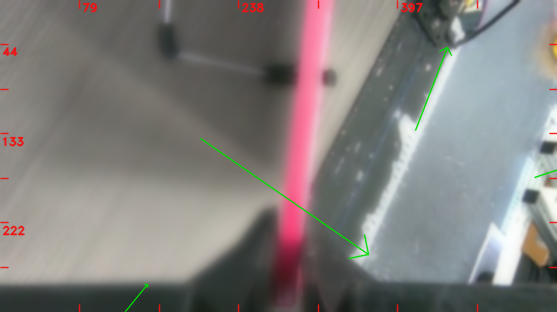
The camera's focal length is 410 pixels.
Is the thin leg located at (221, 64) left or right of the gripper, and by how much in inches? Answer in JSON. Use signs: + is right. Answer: {"right_in": -2.2}
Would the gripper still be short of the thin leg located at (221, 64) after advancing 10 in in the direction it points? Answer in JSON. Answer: {"estimate": false}
